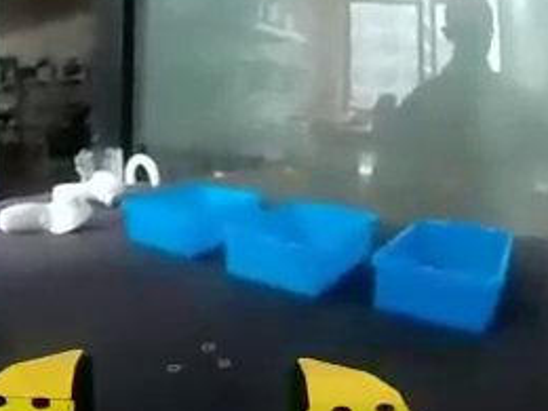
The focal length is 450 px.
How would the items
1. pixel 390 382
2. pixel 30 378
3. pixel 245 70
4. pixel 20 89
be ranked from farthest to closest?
pixel 20 89
pixel 245 70
pixel 390 382
pixel 30 378

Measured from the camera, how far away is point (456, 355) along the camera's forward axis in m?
0.31

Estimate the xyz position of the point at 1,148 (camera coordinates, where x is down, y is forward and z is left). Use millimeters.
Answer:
(-211, 1563, 1102)

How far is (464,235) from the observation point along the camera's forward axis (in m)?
0.48

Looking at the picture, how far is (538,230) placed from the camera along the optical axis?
59.3cm

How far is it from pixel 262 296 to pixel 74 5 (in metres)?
1.19

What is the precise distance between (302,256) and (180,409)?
205 mm

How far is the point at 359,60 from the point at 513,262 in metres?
0.40

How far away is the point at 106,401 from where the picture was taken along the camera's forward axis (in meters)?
0.24

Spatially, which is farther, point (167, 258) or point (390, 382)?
point (167, 258)

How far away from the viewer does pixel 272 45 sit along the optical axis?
0.79 metres

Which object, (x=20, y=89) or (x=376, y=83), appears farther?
(x=20, y=89)

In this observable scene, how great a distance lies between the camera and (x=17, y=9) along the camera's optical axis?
1357 mm

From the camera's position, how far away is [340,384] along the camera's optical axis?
3.80 inches

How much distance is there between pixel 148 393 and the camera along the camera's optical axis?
0.26 m

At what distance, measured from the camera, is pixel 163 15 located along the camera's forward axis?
0.92 m

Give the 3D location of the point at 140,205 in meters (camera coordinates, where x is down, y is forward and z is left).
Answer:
(0.002, 0.535, 0.164)

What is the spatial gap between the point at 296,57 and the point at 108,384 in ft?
2.13

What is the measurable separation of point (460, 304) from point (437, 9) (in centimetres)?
46.7

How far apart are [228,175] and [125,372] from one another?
652mm

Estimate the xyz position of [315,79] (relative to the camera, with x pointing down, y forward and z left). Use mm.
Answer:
(-218, 757, -75)

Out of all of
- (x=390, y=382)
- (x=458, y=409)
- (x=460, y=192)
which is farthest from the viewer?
(x=460, y=192)

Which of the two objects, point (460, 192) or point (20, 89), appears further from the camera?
point (20, 89)
